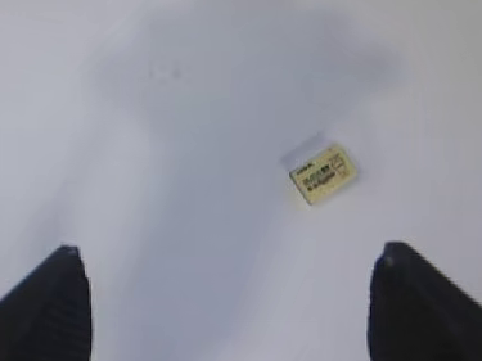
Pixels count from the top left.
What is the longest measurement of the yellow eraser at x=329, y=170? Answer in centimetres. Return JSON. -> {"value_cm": 3.3}
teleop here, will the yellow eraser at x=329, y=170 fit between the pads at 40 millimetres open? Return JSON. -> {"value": true}
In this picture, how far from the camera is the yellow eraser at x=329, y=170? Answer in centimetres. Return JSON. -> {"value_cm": 35.2}
